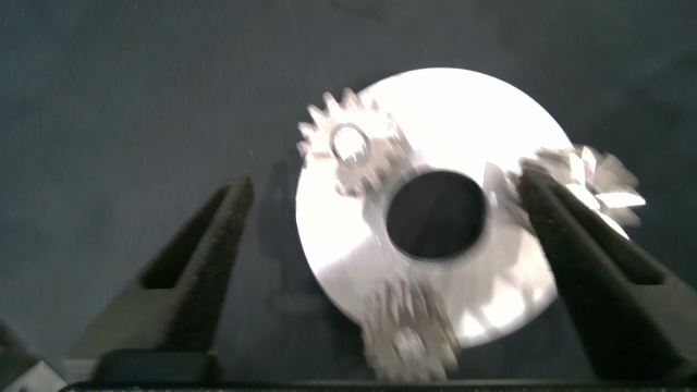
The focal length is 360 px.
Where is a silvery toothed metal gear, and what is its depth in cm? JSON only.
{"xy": [354, 141], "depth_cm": 15.8}
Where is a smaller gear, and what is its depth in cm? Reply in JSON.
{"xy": [591, 173], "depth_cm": 13.4}
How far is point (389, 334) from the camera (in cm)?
16.1
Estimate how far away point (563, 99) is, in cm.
16.1
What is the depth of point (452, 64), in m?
0.16
